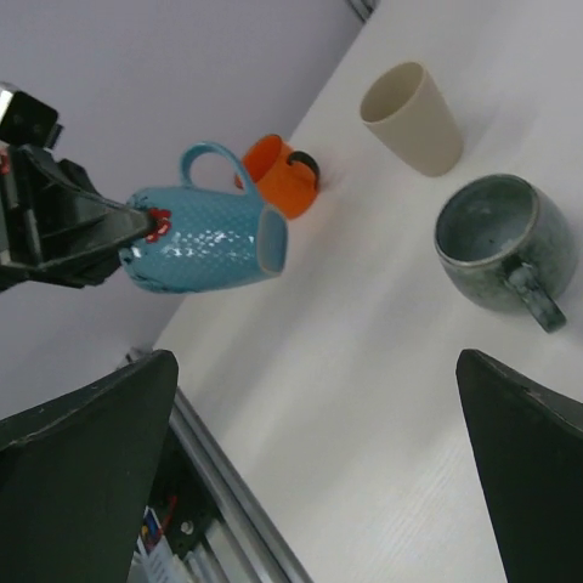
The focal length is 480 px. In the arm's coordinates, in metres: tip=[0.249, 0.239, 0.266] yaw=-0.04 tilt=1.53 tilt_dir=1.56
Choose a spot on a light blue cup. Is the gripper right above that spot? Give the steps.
Light blue cup: at (215, 239)
Going straight down, the gripper lands at: (558, 510)
Error right in the picture ≈ -0.121 m
Error up in the picture ≈ 0.153 m
Picture right, in the arm's axes = (cos(yaw), sin(yaw)) = (cos(-0.04), sin(-0.04)) = (0.999, -0.040)
Picture up, in the arm's axes = (-sin(yaw), cos(yaw)) = (0.040, 0.999)
Move = error right · picture right + error up · picture up = -0.121 · (0.999, -0.040) + 0.153 · (0.040, 0.999) = (-0.115, 0.158) m
New position = tip + move = (0.249, 0.239) + (-0.115, 0.158) = (0.134, 0.397) m
Length of the move = √((-0.115)² + 0.158²) = 0.195 m
Lined up (within 0.02 m)? 0.195 ≥ 0.02, so no
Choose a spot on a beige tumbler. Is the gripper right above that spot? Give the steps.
Beige tumbler: at (405, 109)
Going straight down, the gripper lands at: (558, 510)
Error right in the picture ≈ -0.009 m
Error up in the picture ≈ 0.331 m
Picture right, in the arm's axes = (cos(yaw), sin(yaw)) = (cos(-0.04), sin(-0.04)) = (0.999, -0.040)
Picture up, in the arm's axes = (-sin(yaw), cos(yaw)) = (0.040, 0.999)
Move = error right · picture right + error up · picture up = -0.009 · (0.999, -0.040) + 0.331 · (0.040, 0.999) = (0.004, 0.331) m
New position = tip + move = (0.249, 0.239) + (0.004, 0.331) = (0.253, 0.570) m
Length of the move = √(0.004² + 0.331²) = 0.331 m
Lined up (within 0.02 m)? 0.331 ≥ 0.02, so no
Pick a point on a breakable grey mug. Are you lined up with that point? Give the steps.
Breakable grey mug: at (528, 260)
Going straight down, the gripper lands at: (558, 510)
Error right in the picture ≈ 0.043 m, after correcting for the viewing angle (in raw pixels, the point is left of the landing spot)
Error up in the picture ≈ 0.141 m
Picture right, in the arm's axes = (cos(yaw), sin(yaw)) = (cos(-0.04), sin(-0.04)) = (0.999, -0.040)
Picture up, in the arm's axes = (-sin(yaw), cos(yaw)) = (0.040, 0.999)
Move = error right · picture right + error up · picture up = 0.043 · (0.999, -0.040) + 0.141 · (0.040, 0.999) = (0.049, 0.139) m
New position = tip + move = (0.249, 0.239) + (0.049, 0.139) = (0.298, 0.378) m
Length of the move = √(0.049² + 0.139²) = 0.147 m
Lined up (within 0.02 m)? 0.147 ≥ 0.02, so no
